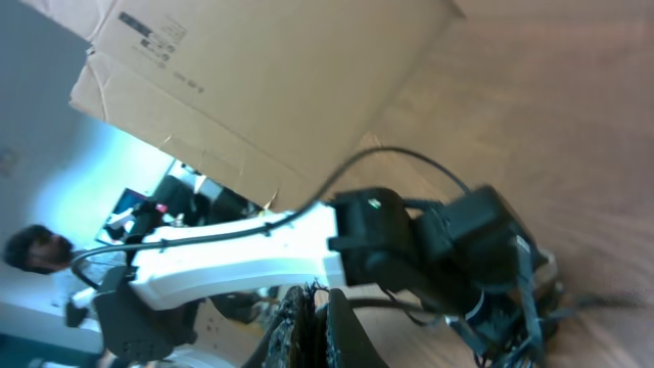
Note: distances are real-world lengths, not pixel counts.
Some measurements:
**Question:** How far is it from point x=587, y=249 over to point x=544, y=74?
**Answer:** 13.0 in.

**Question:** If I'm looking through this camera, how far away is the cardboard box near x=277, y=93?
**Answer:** 34.4 in.

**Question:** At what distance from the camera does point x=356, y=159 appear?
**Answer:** 37.6 in.

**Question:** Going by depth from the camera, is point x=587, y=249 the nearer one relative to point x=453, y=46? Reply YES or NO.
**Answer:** YES.

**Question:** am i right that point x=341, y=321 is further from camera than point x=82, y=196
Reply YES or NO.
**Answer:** NO.

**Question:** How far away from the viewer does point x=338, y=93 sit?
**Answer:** 36.3 in.

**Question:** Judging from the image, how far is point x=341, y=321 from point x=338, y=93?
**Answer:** 35.2 in.

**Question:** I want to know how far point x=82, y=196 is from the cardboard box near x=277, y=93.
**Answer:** 112.0 in.

